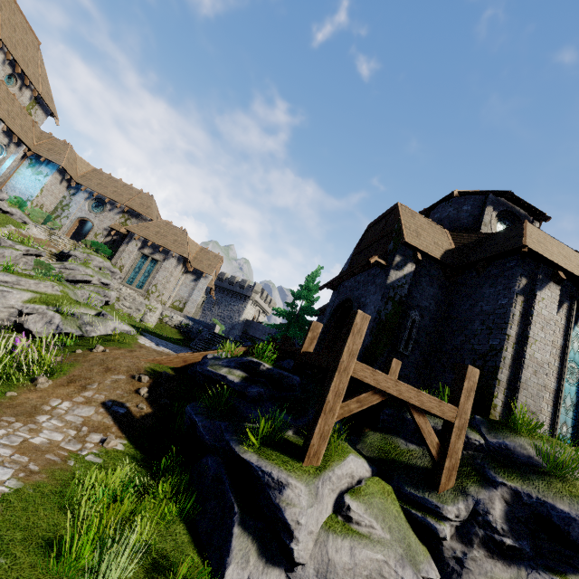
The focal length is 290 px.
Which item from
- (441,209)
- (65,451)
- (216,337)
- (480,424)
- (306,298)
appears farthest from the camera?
(306,298)

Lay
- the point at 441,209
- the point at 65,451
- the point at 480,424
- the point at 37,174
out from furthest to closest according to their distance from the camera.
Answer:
the point at 37,174 > the point at 441,209 > the point at 480,424 > the point at 65,451

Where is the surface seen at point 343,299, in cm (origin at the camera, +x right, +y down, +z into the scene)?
(279, 54, 1502)

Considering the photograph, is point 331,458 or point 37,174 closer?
point 331,458

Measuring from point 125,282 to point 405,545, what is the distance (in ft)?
100

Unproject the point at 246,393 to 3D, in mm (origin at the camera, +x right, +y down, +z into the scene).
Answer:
(-1097, 2644, 7391)

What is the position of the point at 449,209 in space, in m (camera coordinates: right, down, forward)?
(9.06, -4.54, 16.42)

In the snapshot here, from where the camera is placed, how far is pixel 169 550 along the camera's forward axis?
453 centimetres

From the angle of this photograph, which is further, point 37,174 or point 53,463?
point 37,174

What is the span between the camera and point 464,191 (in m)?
15.9

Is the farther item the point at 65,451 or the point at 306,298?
the point at 306,298

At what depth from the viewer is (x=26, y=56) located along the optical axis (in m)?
28.3

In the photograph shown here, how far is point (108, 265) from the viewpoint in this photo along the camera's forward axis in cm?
2533

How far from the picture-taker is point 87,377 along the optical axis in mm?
8625

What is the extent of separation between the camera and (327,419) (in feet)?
18.8

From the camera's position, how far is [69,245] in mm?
27125

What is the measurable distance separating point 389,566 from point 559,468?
454 cm

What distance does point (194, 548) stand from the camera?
4773 millimetres

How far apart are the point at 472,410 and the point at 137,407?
387 inches

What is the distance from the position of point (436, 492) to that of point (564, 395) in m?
7.05

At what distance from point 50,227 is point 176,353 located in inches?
1089

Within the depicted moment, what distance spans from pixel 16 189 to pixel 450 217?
37.7 meters

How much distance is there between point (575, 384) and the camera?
982cm
